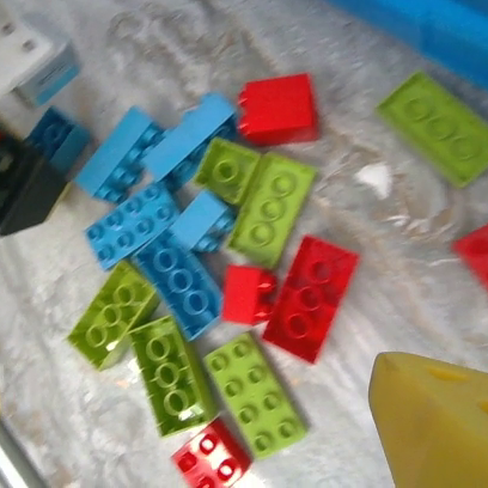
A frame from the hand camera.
Prompt: To the gripper's fingertips, which is closer: the red lego seen at (323, 267) or the lime-green studded brick seen at (458, 141)?
Response: red lego

Prompt: To place the green brick seen at (171, 368) at the lime-green studded brick seen at (458, 141), which direction across the image would it travel, left or right?
Response: right

Prompt: In the image, is the red lego seen at (323, 267) down or up with respect to the green brick seen at (171, 368)?
Response: up

